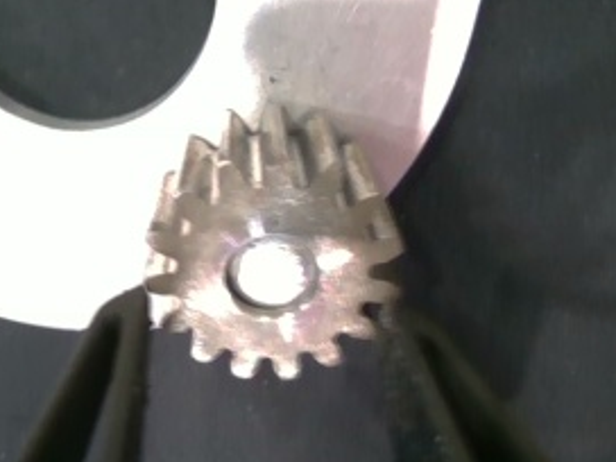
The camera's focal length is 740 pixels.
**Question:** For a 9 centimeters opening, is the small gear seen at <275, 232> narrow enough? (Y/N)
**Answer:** Y.

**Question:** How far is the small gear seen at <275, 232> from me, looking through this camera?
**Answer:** 12 centimeters.

